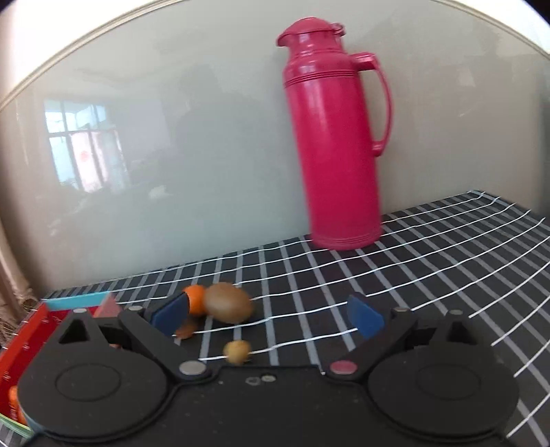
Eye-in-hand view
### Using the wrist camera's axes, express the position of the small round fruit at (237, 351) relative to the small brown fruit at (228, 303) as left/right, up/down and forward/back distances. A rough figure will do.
Right by 2 centimetres, down by 3 centimetres and back by 6 centimetres

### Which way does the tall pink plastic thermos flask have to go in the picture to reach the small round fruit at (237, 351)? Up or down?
Down

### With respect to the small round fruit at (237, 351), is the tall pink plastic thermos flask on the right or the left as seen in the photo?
Right

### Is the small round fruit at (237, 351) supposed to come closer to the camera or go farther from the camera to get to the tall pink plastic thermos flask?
Farther

